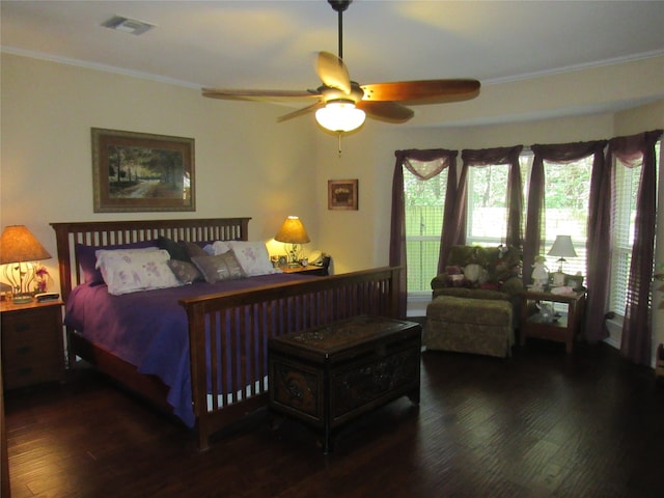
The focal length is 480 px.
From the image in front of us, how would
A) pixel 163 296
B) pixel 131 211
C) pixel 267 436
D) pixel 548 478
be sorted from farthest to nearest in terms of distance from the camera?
pixel 131 211 → pixel 163 296 → pixel 267 436 → pixel 548 478

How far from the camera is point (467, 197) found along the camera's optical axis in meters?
5.67

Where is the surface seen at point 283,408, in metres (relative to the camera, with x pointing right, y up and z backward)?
(-0.29, -0.97, -2.92)

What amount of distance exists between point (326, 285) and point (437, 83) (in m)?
1.56

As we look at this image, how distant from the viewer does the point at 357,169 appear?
19.0 feet

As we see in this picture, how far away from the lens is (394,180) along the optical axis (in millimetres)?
5668

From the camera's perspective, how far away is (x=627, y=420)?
3137 millimetres

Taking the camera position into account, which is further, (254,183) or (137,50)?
(254,183)

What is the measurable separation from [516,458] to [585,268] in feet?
9.67

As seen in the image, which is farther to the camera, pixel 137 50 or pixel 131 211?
pixel 131 211

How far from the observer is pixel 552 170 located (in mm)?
5125

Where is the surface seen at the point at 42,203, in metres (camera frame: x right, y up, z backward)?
(-2.38, 0.37, -3.93)

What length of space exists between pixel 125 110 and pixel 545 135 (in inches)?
166

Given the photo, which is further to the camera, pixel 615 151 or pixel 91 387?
pixel 615 151

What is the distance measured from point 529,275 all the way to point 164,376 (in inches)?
154

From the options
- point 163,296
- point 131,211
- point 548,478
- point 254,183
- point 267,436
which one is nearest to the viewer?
point 548,478

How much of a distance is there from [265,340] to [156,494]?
1054mm

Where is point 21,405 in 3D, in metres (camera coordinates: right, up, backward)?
(-2.18, -1.09, -3.36)

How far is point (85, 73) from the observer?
409 centimetres

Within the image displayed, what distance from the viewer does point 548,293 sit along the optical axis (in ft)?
15.4

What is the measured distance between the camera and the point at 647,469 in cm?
258

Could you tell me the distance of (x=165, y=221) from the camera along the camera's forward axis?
4.63 metres

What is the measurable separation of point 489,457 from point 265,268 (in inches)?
104
